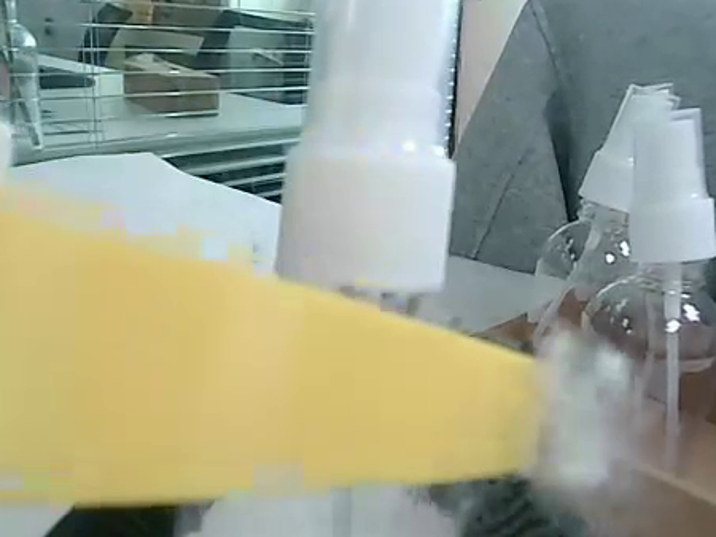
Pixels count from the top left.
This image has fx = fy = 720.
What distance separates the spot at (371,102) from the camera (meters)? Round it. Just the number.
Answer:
0.08
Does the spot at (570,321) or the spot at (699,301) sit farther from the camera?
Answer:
spot at (570,321)
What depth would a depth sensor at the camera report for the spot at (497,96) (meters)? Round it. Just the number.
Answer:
0.45
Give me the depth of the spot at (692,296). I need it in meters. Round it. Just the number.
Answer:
0.20
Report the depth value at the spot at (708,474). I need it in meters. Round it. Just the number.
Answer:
0.29
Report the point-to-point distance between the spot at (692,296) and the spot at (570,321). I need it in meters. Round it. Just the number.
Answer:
0.06
